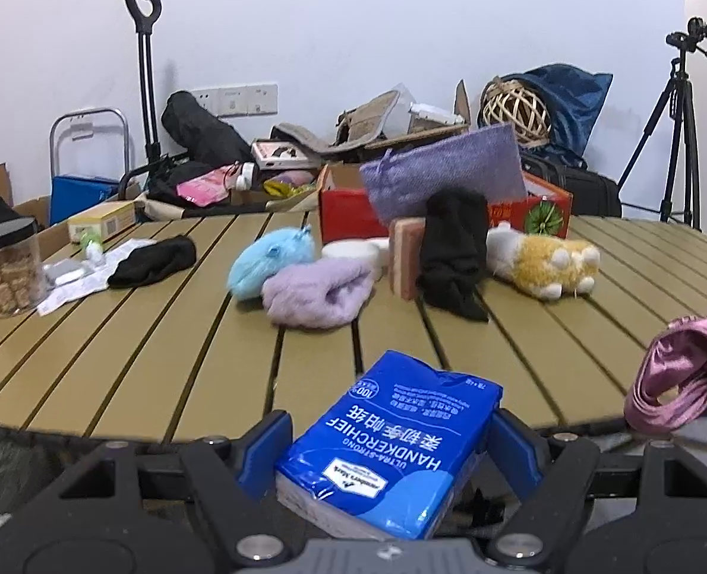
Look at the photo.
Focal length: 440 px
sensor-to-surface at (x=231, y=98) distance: 1179 millimeters
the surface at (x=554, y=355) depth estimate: 314 millimeters
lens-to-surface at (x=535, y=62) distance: 1163 millimeters
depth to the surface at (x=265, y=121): 1212 millimeters
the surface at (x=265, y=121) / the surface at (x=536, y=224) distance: 921 millimeters
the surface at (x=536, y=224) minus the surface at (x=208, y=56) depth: -578 millimeters
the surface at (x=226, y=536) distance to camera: 61 millimeters
